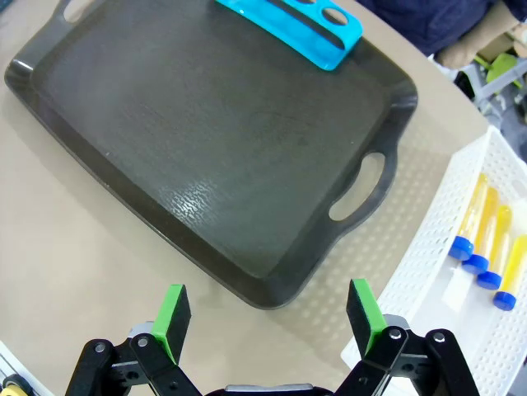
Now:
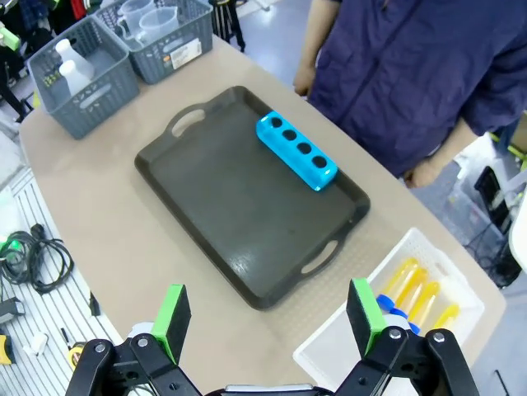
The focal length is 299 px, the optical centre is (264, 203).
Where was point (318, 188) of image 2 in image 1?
[329, 66]
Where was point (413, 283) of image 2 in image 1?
[487, 214]
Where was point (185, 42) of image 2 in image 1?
out of view
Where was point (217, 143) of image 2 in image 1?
[142, 16]
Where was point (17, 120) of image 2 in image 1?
out of view
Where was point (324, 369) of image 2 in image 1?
hidden
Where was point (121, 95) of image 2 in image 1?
out of view
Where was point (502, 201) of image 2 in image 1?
hidden
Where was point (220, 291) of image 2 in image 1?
[184, 281]
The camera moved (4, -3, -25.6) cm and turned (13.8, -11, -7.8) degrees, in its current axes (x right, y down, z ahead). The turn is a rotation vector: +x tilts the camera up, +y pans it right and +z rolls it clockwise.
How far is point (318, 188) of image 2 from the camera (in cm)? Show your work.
Match in image 1: (329, 66)
Lens distortion: too large to triangulate
Estimated depth ≈ 53.7 cm
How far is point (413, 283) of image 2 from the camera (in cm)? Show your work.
Match in image 1: (487, 214)
Lens distortion: too large to triangulate
Estimated depth ≈ 46.6 cm
